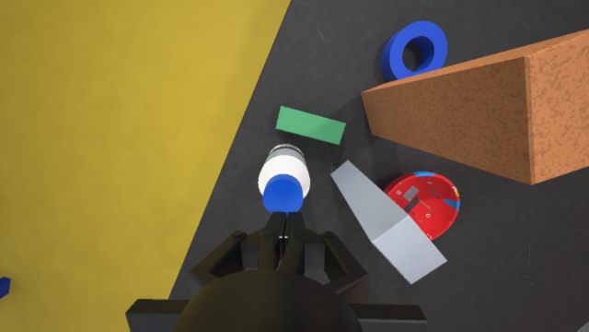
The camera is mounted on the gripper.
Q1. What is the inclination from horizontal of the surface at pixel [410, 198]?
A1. ~0 degrees

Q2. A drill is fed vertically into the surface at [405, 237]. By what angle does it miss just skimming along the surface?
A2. ~90 degrees

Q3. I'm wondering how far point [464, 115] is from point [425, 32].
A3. ~14.6 centimetres

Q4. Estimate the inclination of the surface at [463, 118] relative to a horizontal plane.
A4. ~90 degrees

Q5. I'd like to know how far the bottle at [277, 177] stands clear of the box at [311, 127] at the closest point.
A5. ~1.6 centimetres

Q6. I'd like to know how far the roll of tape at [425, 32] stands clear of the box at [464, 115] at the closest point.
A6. ~0.5 centimetres

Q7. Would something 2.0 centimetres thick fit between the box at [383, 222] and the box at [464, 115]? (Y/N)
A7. Y

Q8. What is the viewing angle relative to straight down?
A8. ~16 degrees

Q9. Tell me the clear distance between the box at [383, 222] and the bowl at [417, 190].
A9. ~0.5 centimetres

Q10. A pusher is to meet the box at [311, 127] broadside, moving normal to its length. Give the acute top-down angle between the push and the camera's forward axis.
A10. ~14 degrees

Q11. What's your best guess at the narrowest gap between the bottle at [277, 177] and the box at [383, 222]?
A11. ~3.5 centimetres

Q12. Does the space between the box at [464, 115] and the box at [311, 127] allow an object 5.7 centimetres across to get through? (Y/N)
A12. N

